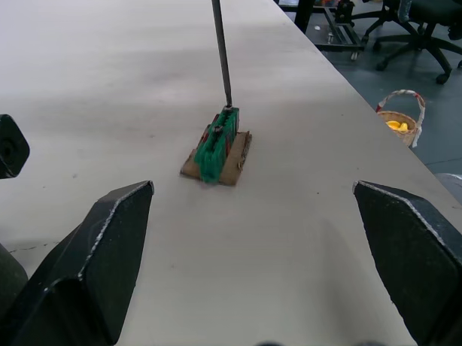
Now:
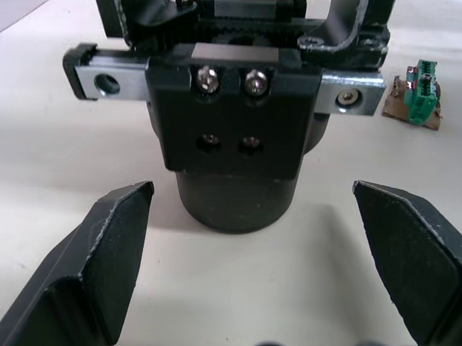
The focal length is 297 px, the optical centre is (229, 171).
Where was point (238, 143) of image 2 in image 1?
moved
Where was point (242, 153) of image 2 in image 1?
moved
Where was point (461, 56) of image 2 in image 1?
[282, 92]
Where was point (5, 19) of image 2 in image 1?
out of view
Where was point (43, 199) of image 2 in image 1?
out of view
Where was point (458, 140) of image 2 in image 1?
[252, 196]
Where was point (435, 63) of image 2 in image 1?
[237, 109]
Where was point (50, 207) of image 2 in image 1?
out of view
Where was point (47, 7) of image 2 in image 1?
out of view
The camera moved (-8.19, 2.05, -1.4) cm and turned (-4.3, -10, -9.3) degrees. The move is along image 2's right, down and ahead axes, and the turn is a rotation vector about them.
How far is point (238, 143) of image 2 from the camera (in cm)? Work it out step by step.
In image 1: it moved, so can't triangulate
Depth by eye ~ 7.0 cm
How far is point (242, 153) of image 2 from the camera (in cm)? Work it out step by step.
In image 1: it moved, so can't triangulate
Depth by eye ~ 7.2 cm
